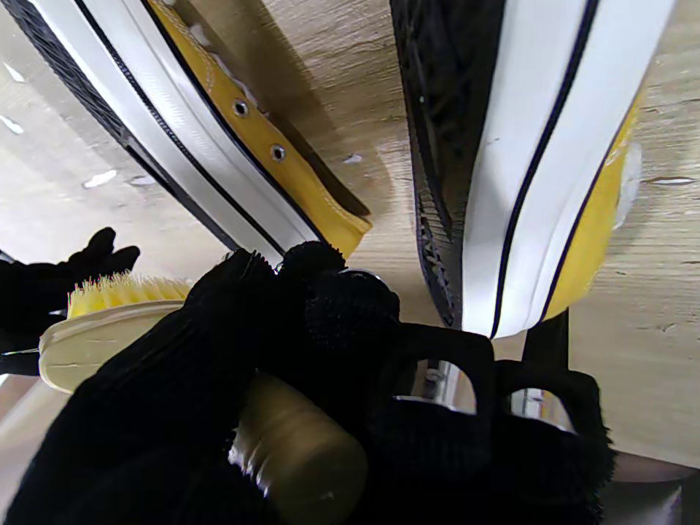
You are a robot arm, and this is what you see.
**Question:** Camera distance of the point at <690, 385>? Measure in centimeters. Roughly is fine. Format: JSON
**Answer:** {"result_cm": 25}

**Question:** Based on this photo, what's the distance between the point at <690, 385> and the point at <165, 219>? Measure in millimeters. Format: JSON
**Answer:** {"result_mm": 410}

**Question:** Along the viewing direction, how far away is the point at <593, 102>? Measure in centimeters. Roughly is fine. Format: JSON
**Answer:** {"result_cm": 8}

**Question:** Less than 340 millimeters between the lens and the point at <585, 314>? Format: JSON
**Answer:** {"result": true}

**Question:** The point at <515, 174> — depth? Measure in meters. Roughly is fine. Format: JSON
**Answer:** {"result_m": 0.09}

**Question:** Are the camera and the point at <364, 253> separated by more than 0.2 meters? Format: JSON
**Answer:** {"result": true}

